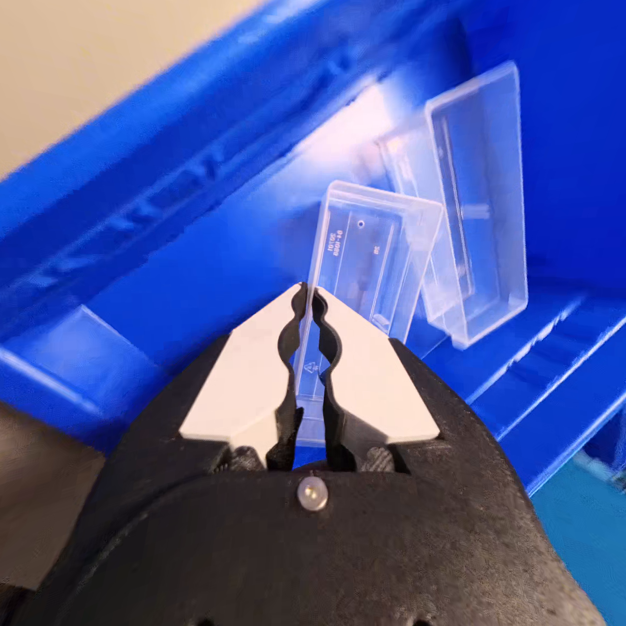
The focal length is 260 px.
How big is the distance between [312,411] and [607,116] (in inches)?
8.91

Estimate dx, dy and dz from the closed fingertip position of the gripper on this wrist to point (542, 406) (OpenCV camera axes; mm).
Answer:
(140, 71, 6)

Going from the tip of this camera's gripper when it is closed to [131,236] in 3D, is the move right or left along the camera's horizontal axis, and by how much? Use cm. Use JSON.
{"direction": "left", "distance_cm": 5.5}

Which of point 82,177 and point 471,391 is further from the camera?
point 471,391

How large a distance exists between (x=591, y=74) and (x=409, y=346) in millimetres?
176

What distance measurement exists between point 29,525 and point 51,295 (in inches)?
6.72

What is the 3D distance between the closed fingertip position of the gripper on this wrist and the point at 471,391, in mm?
135

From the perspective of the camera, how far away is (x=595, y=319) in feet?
0.580

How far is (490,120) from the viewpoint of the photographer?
0.148 m

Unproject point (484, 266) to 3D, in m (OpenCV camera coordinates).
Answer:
(0.130, -0.035, 0.198)

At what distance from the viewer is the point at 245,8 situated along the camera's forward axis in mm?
118

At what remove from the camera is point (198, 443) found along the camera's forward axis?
0.062 meters

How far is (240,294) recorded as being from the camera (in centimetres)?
15.3

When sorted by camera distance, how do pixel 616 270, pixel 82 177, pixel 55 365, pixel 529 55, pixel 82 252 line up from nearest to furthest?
pixel 82 177 < pixel 82 252 < pixel 55 365 < pixel 529 55 < pixel 616 270

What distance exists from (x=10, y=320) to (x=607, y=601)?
0.512 meters

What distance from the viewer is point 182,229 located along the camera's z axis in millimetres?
127

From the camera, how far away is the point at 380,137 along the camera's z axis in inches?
6.04

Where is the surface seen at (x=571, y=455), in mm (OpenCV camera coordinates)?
(138, 76, 140)

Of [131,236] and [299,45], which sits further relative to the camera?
[131,236]

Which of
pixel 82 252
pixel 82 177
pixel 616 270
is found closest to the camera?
pixel 82 177

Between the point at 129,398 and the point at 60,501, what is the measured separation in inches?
4.22

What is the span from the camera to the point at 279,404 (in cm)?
7.1

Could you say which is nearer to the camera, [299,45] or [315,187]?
[299,45]

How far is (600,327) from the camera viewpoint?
17.1cm

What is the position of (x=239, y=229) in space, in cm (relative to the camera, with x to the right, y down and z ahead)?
(-4.0, -4.5, 14.2)

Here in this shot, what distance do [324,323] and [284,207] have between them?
79 mm

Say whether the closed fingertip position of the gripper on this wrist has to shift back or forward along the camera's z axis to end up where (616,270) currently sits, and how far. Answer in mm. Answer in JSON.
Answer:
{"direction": "forward", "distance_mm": 21}
